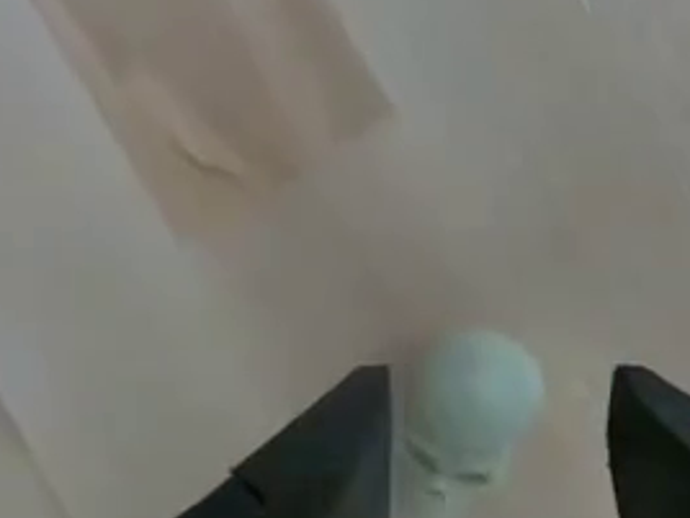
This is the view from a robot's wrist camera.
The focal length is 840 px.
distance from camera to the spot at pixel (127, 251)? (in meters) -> 0.148 m
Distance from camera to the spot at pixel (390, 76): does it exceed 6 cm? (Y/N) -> Y
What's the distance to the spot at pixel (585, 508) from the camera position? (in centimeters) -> 13.2 cm
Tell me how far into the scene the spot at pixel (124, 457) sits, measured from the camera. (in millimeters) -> 149 mm
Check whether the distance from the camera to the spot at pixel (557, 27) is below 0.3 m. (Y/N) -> Y
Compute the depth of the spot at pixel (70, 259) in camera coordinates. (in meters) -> 0.150 m
